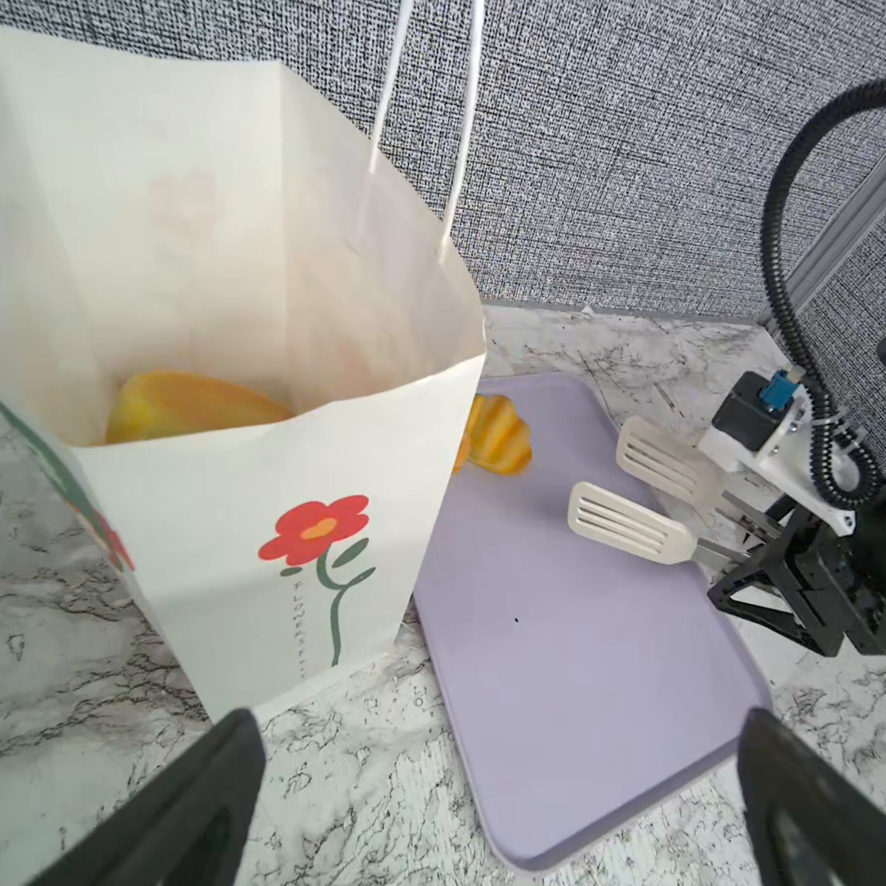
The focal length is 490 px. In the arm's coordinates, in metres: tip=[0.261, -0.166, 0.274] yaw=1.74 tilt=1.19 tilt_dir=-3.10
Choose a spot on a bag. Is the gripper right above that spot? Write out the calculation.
Bag: pixel (226, 498)
Going straight down, the gripper lands at: (354, 841)
Gap right in the image ~ -0.067 m
Gap up in the image ~ 0.055 m
Image right, in the arm's axes = (cos(yaw), sin(yaw)) = (cos(1.74), sin(1.74)) = (-0.168, 0.986)
Image up, in the arm's axes = (-sin(yaw), cos(yaw)) = (-0.986, -0.168)
Move = gap right * image right + gap up * image up = -0.067 * (-0.168, 0.986) + 0.055 * (-0.986, -0.168) = (-0.043, -0.075) m
Goal = tip + move = (0.261, -0.166) + (-0.043, -0.075) = (0.218, -0.241) m
Length of the move = sqrt((-0.043)**2 + (-0.075)**2) = 0.086 m
Lined up (within 0.02 m)? 0.086 >= 0.02, so no
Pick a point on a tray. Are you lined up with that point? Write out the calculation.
Tray: pixel (570, 691)
Going straight down, the gripper lands at: (354, 841)
Gap right in the image ~ 0.144 m
Gap up in the image ~ 0.087 m
Image right, in the arm's axes = (cos(yaw), sin(yaw)) = (cos(1.74), sin(1.74)) = (-0.168, 0.986)
Image up, in the arm's axes = (-sin(yaw), cos(yaw)) = (-0.986, -0.168)
Move = gap right * image right + gap up * image up = 0.144 * (-0.168, 0.986) + 0.087 * (-0.986, -0.168) = (-0.110, 0.127) m
Goal = tip + move = (0.261, -0.166) + (-0.110, 0.127) = (0.151, -0.039) m
Length of the move = sqrt((-0.110)**2 + 0.127**2) = 0.168 m
Lined up (within 0.02 m)? 0.168 >= 0.02, so no
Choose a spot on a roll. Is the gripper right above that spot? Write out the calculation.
Roll: pixel (498, 444)
Going straight down, the gripper lands at: (354, 841)
Gap right in the image ~ 0.079 m
Gap up in the image ~ 0.270 m
Image right, in the arm's axes = (cos(yaw), sin(yaw)) = (cos(1.74), sin(1.74)) = (-0.168, 0.986)
Image up, in the arm's axes = (-sin(yaw), cos(yaw)) = (-0.986, -0.168)
Move = gap right * image right + gap up * image up = 0.079 * (-0.168, 0.986) + 0.270 * (-0.986, -0.168) = (-0.279, 0.033) m
Goal = tip + move = (0.261, -0.166) + (-0.279, 0.033) = (-0.018, -0.133) m
Length of the move = sqrt((-0.279)**2 + 0.033**2) = 0.281 m
Lined up (within 0.02 m)? 0.281 >= 0.02, so no
